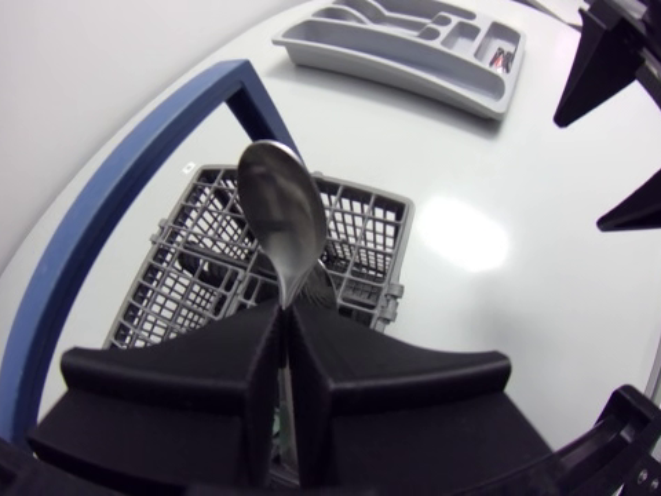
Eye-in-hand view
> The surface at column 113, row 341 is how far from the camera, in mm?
I'd estimate 149 mm.
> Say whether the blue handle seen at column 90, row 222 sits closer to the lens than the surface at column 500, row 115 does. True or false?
True
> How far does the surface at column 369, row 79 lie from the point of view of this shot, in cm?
39.2 cm.
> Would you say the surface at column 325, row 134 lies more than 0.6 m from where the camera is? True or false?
False
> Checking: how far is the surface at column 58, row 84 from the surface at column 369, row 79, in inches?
Straight line: 20.7 in.
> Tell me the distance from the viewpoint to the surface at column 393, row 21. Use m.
0.457 m from the camera.
